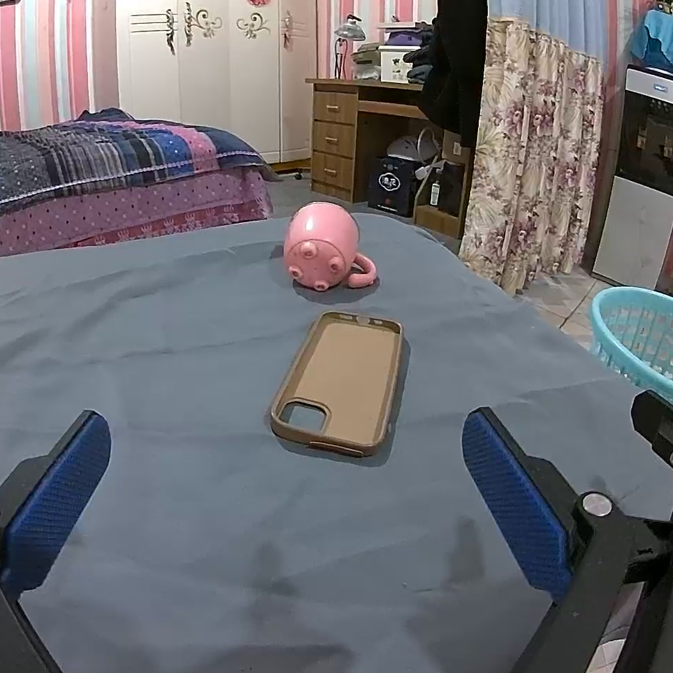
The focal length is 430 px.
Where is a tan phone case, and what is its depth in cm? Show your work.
Position in the image: (344, 371)
Opposite edges: (289, 369), (394, 393)
Apparent size = sqrt((394 - 289)^2 + (393 - 369)^2) = 108 px
Actual size ≈ 7.9 cm
Depth = focal length * actual size / apparent size = 430 * 7.9 / 108 = 31.5 cm
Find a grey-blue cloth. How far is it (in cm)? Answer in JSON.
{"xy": [247, 592], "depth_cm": 17.3}
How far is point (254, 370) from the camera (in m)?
0.329
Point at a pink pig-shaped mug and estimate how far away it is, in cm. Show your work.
Position in the image: (320, 244)
Opposite edges: (304, 206), (338, 284)
Apparent size = sqrt((338 - 304)^2 + (284 - 206)^2) = 85 px
Actual size ≈ 8.9 cm
Depth = focal length * actual size / apparent size = 430 * 8.9 / 85 = 45.0 cm
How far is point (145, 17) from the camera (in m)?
2.162
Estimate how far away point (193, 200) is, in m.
1.328
